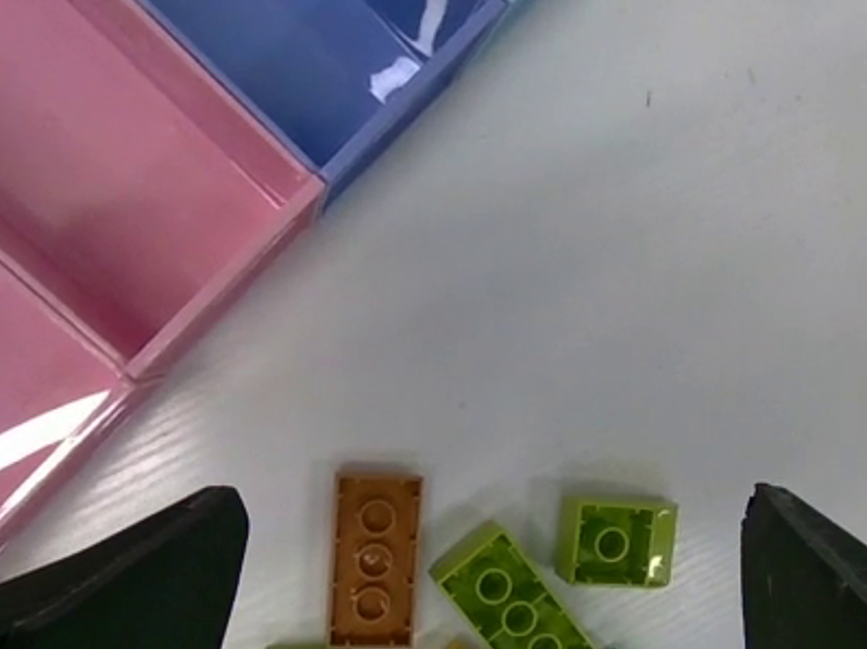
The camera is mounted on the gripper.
| distance, fingertips to the darker blue bin at pixel (321, 1) | 23.0 cm |
| the brown brick left or right of hand | left |
